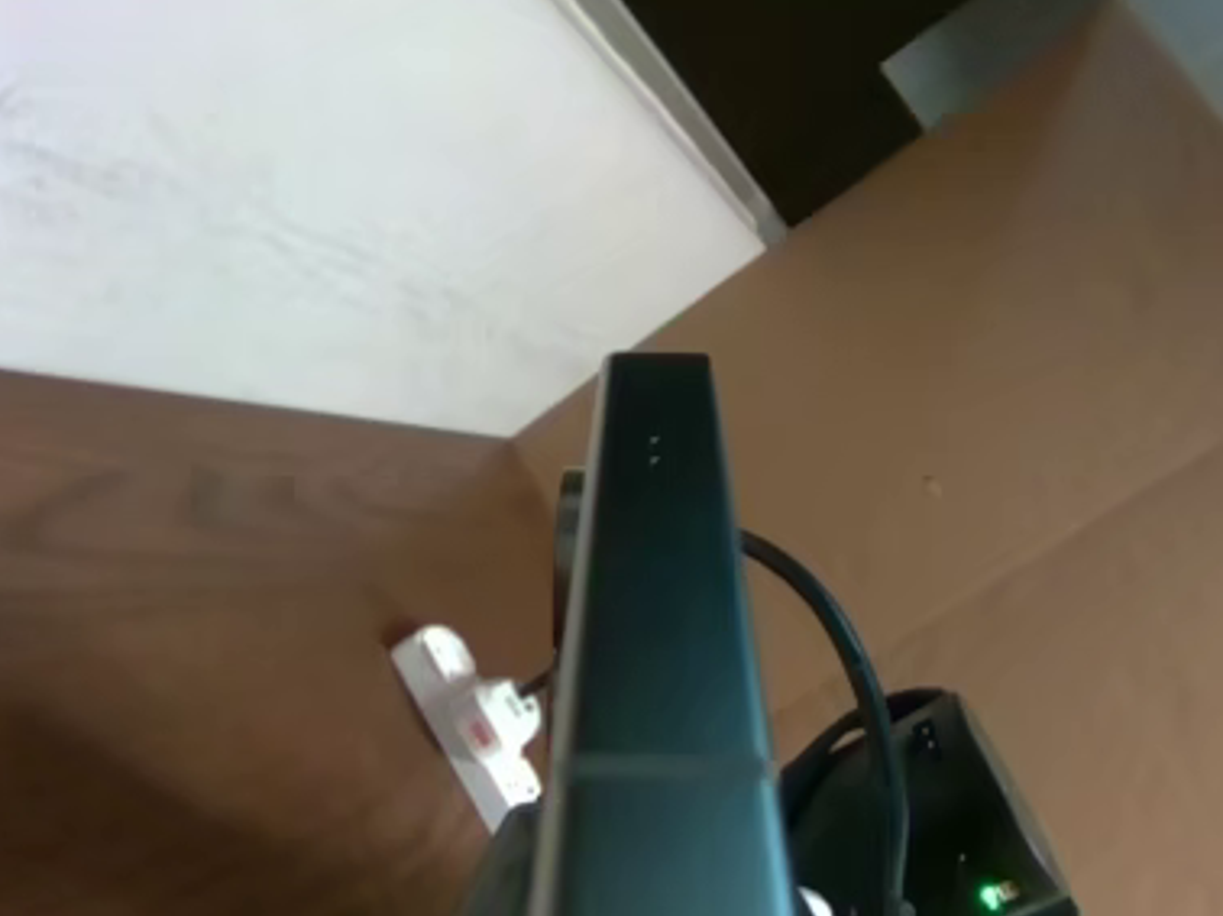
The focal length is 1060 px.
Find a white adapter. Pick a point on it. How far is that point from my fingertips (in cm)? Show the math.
Where the fingertips would meet: at (654, 862), depth ≈ 9.5 cm
White adapter: at (480, 716), depth ≈ 72.2 cm
Ahead = object depth - fingertip depth = 72.2 - 9.5 = 62.7 cm
Right of the fingertips ≈ -12.6 cm
Down from the fingertips ≈ 12.2 cm
Distance = √(ahead² + right² + down²) = √(62.7² + (-12.6)² + 12.2²) = 65.1 cm
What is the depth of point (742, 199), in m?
1.006
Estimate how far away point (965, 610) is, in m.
1.058
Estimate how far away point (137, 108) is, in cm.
47.1
